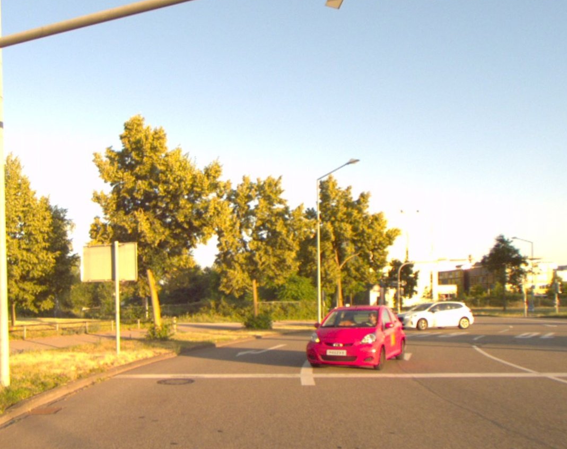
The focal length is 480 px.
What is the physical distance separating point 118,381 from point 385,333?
20.9ft

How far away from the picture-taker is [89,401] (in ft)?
25.4

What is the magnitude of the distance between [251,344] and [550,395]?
39.3 feet

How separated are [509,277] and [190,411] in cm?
7924

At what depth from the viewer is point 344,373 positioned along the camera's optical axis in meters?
11.5

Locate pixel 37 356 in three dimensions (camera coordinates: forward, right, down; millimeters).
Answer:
(13580, -7780, 4044)

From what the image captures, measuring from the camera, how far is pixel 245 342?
20.3 meters

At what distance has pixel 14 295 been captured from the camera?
2015 centimetres

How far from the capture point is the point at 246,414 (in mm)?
7172

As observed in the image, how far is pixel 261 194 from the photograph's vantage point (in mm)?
30337

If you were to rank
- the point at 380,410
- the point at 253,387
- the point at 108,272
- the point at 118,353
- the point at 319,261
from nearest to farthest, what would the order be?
the point at 380,410 → the point at 253,387 → the point at 108,272 → the point at 118,353 → the point at 319,261

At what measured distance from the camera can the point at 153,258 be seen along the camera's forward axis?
64.4 feet

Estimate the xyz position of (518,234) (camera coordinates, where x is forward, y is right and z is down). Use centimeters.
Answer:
(7534, 2943, 211)

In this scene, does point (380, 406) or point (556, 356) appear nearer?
point (380, 406)

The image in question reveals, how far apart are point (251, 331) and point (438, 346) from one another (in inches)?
405

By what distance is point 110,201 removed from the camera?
1861 cm

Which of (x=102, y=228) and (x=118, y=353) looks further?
(x=102, y=228)

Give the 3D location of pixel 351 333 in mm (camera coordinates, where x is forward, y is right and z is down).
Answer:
(11882, 1463, 2565)

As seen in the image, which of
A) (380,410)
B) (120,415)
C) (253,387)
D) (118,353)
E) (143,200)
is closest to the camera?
(120,415)

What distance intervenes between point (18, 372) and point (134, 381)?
3.03m

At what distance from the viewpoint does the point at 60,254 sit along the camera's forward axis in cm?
2116

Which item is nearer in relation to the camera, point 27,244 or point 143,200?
point 143,200

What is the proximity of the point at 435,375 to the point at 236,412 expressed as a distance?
5.48 m
